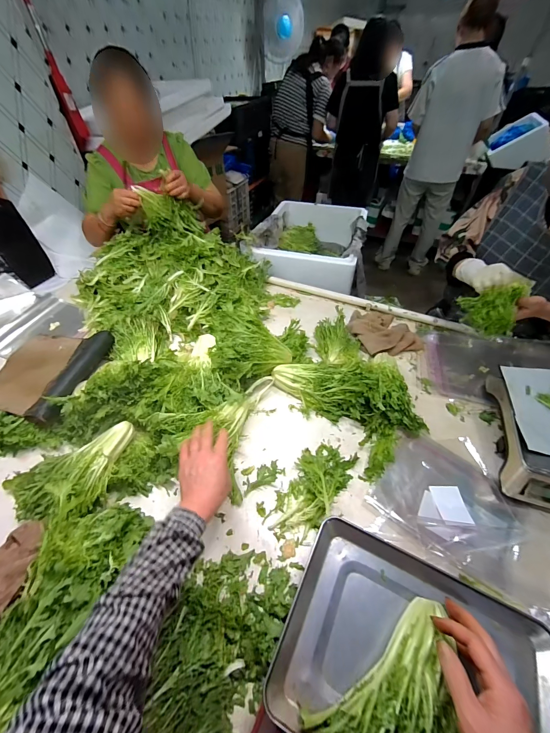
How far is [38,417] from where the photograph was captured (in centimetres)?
65.0

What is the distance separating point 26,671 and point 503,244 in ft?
3.970

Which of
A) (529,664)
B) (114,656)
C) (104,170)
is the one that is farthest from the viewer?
(104,170)

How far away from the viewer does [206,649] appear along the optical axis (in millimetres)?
418

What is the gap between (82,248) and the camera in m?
1.247

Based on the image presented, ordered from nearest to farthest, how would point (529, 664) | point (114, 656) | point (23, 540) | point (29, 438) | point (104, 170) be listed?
point (114, 656)
point (529, 664)
point (23, 540)
point (29, 438)
point (104, 170)

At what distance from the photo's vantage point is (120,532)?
1.651ft

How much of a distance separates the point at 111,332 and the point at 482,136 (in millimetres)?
2514

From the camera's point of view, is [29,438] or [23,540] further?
[29,438]

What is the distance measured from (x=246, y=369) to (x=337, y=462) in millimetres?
293

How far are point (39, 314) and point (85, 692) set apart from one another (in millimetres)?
1028

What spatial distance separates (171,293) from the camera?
917mm

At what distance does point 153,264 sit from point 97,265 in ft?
0.578

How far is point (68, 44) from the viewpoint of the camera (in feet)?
4.265

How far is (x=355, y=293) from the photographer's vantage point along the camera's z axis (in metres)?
1.217

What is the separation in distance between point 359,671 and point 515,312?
74.4 centimetres

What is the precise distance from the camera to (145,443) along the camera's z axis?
2.049 ft

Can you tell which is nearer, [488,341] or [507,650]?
[507,650]

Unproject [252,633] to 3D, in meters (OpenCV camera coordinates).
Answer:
(-0.035, 0.411, 0.448)

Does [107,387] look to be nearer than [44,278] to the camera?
Yes

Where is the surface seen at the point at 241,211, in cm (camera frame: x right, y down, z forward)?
(-24.2, -111.6, 209.9)

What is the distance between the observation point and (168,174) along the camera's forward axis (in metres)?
0.880

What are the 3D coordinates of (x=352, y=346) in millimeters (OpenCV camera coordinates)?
(226, -60, 844)
